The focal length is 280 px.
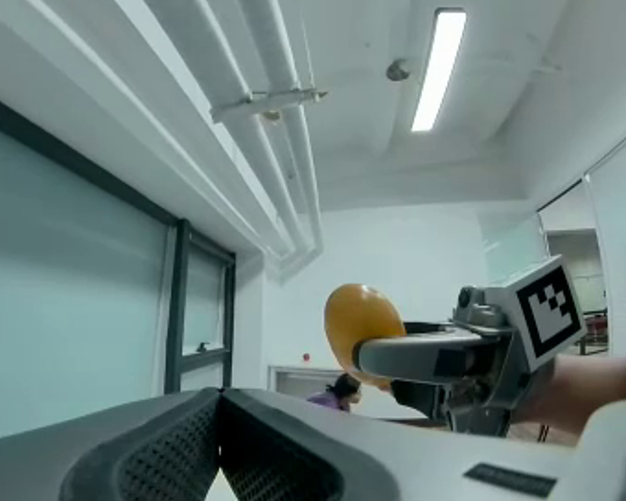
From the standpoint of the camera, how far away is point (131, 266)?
118.3 centimetres

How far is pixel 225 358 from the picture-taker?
7.436 feet

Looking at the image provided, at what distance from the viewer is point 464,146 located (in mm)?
3748

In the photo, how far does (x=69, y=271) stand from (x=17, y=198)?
0.355 meters

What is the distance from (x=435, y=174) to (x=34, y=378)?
425.2 centimetres

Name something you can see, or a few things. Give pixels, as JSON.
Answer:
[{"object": "food", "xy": [361, 319]}]

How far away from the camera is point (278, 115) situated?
1194 millimetres

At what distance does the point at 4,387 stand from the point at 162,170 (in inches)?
40.89

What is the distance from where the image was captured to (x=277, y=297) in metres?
3.189

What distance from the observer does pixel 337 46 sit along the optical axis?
87.22 inches

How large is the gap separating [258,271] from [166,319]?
1119mm

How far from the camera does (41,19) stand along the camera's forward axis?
356mm

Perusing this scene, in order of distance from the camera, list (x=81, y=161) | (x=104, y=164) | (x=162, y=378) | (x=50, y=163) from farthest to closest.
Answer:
(x=162, y=378) > (x=104, y=164) > (x=81, y=161) > (x=50, y=163)

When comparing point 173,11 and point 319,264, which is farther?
point 319,264

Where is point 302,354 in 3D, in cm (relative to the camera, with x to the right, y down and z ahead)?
(-7.8, 119.5, 313.9)

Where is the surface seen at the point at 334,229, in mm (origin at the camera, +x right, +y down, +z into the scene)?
(267, -263, 3561)

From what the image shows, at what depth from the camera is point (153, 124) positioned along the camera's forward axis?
92.0 cm

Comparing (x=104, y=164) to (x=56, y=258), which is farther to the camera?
(x=104, y=164)
